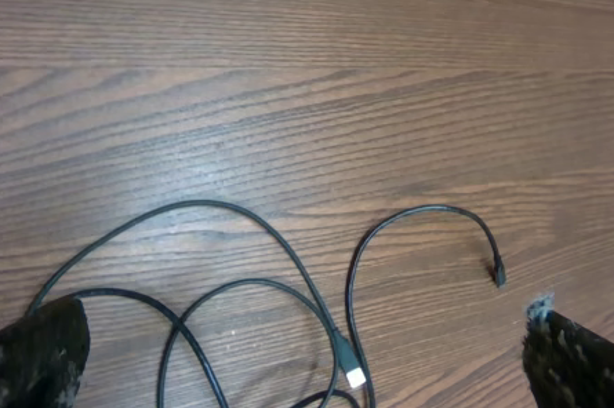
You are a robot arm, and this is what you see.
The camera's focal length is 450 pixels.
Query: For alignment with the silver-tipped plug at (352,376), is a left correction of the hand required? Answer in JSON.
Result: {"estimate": false}
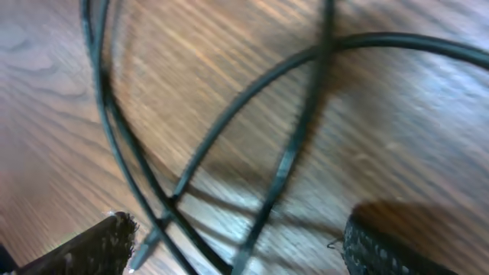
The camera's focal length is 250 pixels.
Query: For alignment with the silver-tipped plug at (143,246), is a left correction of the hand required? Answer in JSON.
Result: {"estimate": true}
